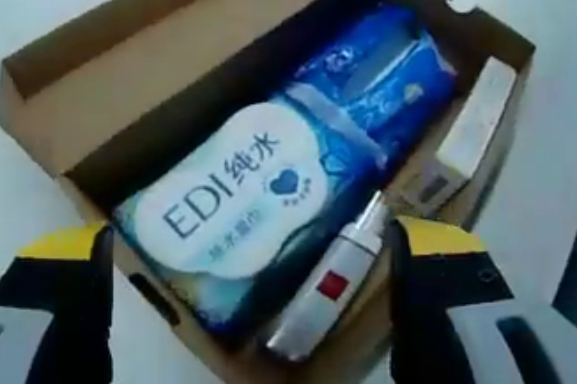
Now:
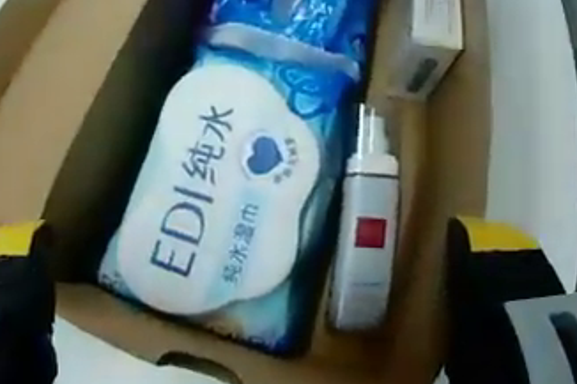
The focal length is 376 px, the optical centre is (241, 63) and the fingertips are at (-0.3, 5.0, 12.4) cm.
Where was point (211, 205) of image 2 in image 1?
[229, 198]
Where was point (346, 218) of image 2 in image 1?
[320, 266]
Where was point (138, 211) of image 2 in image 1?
[174, 179]
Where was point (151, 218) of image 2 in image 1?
[180, 187]
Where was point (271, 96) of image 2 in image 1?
[312, 146]
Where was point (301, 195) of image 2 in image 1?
[296, 223]
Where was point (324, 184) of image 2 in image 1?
[317, 228]
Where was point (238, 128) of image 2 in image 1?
[276, 156]
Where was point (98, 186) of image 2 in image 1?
[150, 150]
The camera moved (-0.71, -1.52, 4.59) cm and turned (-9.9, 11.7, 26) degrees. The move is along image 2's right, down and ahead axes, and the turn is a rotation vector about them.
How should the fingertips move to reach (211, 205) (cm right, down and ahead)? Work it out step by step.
Same point in image 1: (229, 198)
Lens distortion: small
With the camera's turn undone = (229, 198) rotated by (9.9, -11.7, -26) degrees = (200, 140)
Parallax in y = 140 - 205 = -65 px
Pixels from centre = 140 - 63 = 77 px
Depth = (focal length * move down - pixels from centre * move ahead) / parallax = (376 * (-1.52) - 77 * 4.59) / (-65) = (-571.52 - 353.43) / (-65) = -924.95 / (-65) = 14.2 cm
Right of the camera ≈ -1.2 cm
Down from the camera ≈ 5.7 cm
From the fingertips = (right, down, depth) - fingertips = (-1.2, 5.7, 14.2) - (-0.3, 5.0, 12.4) = (-0.9, 0.7, 1.8) cm
Would closing now pinch that exact spot? no
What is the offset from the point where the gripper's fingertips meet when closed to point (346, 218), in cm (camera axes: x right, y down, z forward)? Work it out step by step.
Same point in image 1: (320, 266)
Lens distortion: too large to triangulate
Depth by eye ≈ 16.4 cm
Right of the camera ≈ 5.0 cm
Down from the camera ≈ 7.4 cm
From the fingertips = (right, down, depth) - fingertips = (5.0, 7.4, 16.4) - (-0.3, 5.0, 12.4) = (5.3, 2.4, 4.0) cm
Would closing now pinch that exact spot? no
